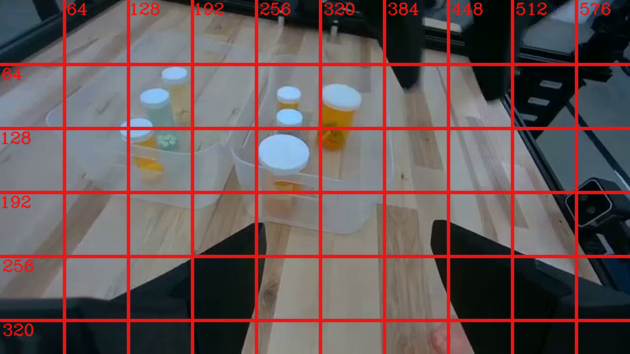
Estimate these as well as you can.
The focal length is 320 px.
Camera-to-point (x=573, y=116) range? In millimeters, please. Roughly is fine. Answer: around 2280 mm
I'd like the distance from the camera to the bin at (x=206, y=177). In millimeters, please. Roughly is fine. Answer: around 282 mm
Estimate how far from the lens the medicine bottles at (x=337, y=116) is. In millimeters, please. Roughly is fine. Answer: around 360 mm
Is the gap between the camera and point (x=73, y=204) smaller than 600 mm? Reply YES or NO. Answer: YES
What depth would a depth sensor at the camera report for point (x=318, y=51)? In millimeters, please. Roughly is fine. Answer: around 578 mm
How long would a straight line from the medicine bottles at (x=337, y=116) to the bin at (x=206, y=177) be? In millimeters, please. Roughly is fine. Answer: around 160 mm
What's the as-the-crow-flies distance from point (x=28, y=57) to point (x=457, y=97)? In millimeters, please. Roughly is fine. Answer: around 650 mm
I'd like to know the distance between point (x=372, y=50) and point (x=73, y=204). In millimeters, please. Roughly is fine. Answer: around 542 mm
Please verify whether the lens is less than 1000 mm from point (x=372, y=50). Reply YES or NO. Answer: YES
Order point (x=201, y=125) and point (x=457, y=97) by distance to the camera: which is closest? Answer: point (x=201, y=125)
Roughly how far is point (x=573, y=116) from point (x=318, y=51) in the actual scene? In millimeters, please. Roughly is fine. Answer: around 2521 mm
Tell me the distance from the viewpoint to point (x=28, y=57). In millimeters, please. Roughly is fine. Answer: around 440 mm
